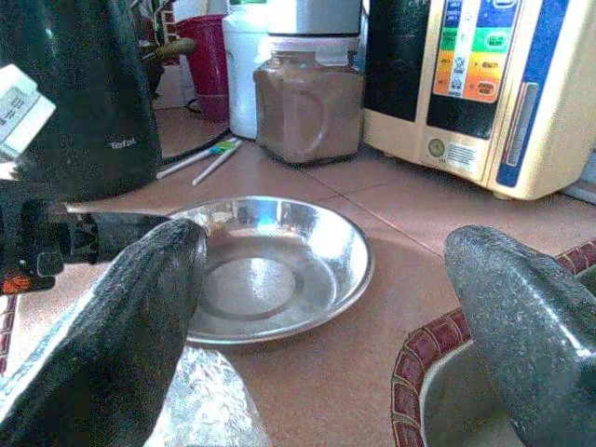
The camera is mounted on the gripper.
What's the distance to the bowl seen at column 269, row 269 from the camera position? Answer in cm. It's about 27.2 cm away.
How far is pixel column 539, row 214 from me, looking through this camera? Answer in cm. Its depth is about 34.1 cm.
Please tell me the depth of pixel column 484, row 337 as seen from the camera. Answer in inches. Approximately 3.2 in.
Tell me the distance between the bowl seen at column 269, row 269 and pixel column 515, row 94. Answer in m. That's roughly 0.247 m.
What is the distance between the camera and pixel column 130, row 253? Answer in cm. I'd say 7.5 cm.
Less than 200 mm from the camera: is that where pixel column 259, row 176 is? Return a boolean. False
